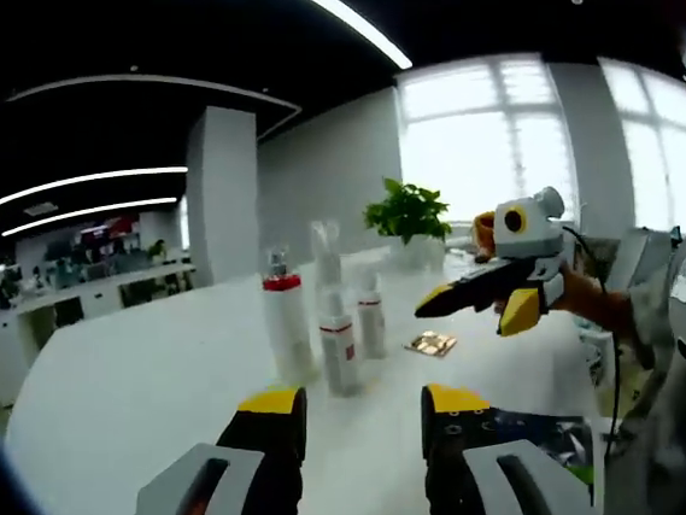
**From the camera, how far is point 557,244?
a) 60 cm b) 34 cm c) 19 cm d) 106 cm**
c) 19 cm

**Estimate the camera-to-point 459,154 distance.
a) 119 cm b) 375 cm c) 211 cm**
c) 211 cm

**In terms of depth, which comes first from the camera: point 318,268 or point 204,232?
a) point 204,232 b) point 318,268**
b) point 318,268

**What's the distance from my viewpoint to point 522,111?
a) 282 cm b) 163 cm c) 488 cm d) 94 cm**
b) 163 cm

